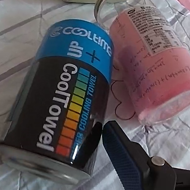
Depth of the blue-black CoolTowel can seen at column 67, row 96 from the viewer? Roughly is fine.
Approximately 0.11 metres.
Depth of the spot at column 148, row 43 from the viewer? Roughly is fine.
Approximately 0.14 metres.
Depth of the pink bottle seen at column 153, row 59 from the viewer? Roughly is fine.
Approximately 0.14 metres.
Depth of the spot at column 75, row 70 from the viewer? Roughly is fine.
Approximately 0.12 metres.
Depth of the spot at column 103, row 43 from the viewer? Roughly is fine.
Approximately 0.14 metres.
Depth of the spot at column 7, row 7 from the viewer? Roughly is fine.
Approximately 0.22 metres.
